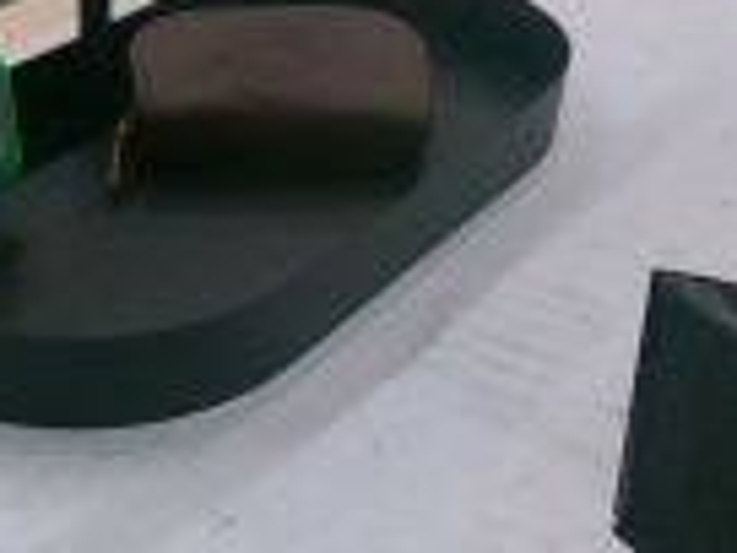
400 mm — is the surface at [354, 295] closer than that to the camera? True or false?
Answer: true
The black oval tray at [73, 355] vs the brown pouch at [279, 94]: is the first one farther from the camera? True or false?
Answer: false
What depth would a depth sensor at the camera report for the surface at [360, 241]? Report lengths in mm.
Answer: 339 mm
Between the surface at [143, 479] and the surface at [29, 246], which is nearer the lens?
Answer: the surface at [143, 479]
